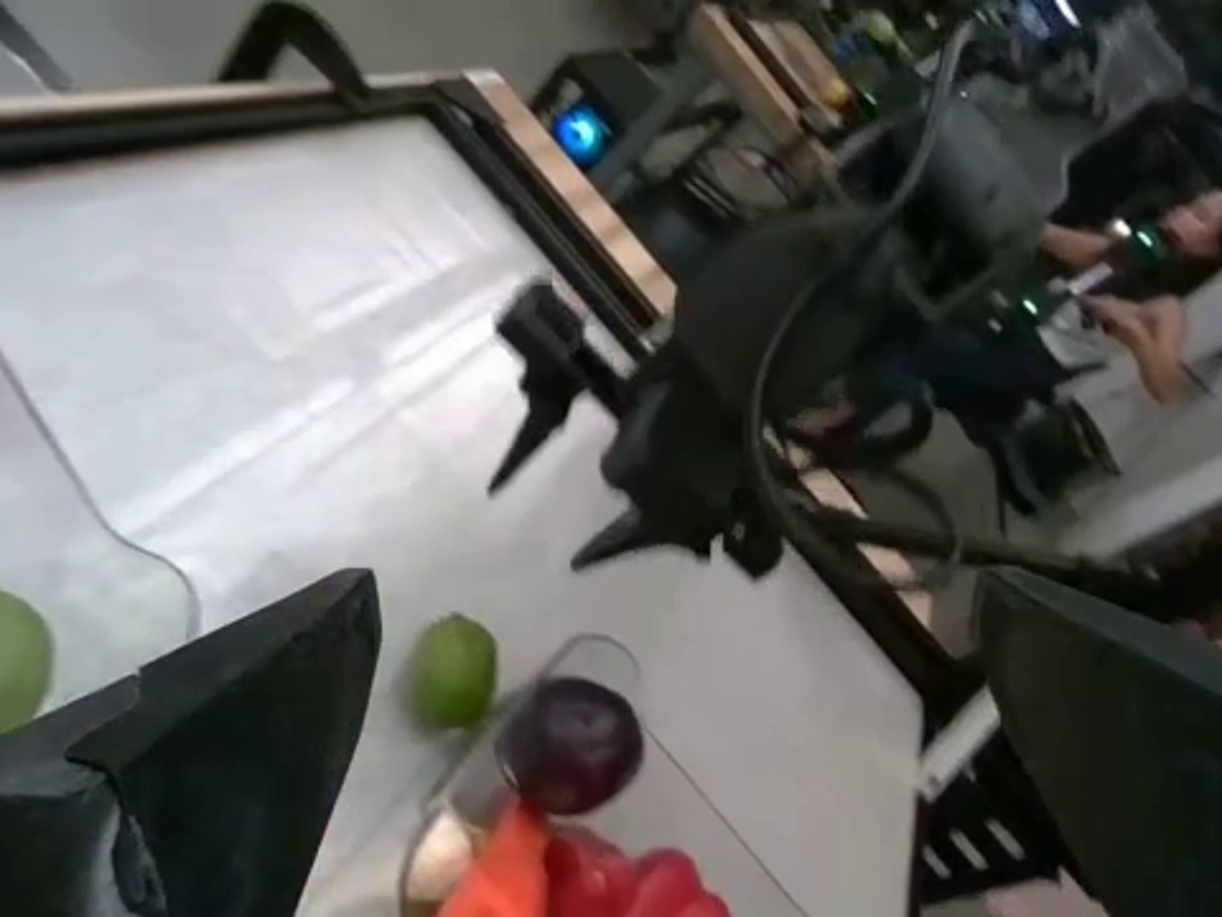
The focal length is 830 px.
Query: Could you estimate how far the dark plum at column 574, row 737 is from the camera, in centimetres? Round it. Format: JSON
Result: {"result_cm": 35}
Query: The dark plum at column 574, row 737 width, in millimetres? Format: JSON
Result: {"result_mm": 62}
